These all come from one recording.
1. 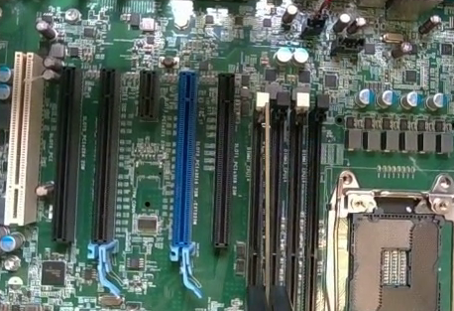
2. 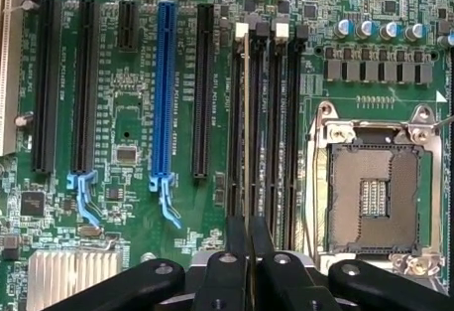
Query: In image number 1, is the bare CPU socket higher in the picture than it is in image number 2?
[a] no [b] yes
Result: [a]
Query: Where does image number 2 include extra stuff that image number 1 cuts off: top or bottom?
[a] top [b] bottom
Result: [b]
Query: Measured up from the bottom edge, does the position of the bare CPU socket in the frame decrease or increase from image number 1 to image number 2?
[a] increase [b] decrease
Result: [a]
